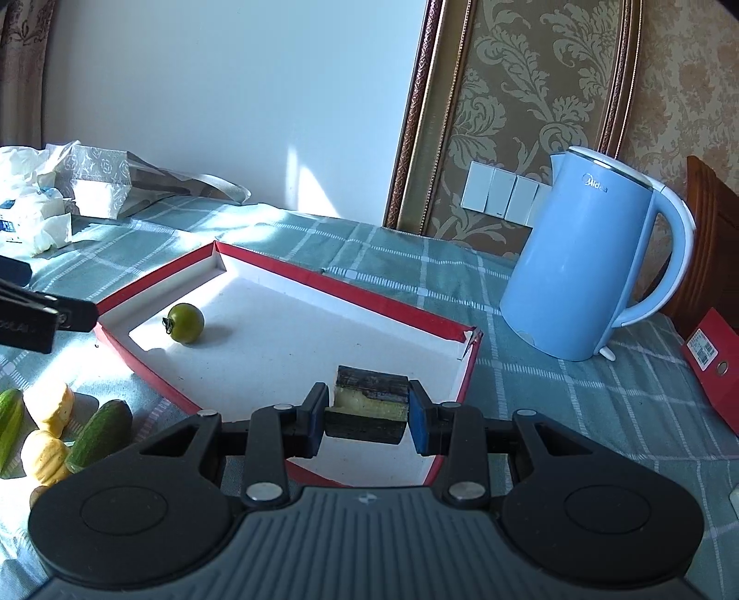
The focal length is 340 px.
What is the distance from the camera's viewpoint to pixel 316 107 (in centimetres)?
61.8

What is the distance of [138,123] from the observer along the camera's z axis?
67.8 centimetres

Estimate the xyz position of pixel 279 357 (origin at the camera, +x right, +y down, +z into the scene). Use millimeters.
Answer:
(-76, 43, 292)

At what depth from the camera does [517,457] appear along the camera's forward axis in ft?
0.249

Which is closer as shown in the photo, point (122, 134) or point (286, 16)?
point (286, 16)

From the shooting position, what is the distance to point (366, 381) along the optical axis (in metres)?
0.137

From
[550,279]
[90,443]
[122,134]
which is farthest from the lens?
[122,134]

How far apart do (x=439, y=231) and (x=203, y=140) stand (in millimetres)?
586

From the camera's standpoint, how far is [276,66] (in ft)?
1.892

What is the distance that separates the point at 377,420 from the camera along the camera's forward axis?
0.129m

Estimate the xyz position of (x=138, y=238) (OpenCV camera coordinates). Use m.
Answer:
(-0.342, -0.103, 0.430)

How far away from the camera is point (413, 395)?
0.122 metres

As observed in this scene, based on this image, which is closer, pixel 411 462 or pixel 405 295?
pixel 411 462

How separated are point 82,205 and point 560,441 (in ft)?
2.336

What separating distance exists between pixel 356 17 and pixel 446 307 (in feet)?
1.894

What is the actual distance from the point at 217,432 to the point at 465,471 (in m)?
0.061

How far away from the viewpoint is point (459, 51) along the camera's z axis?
452mm

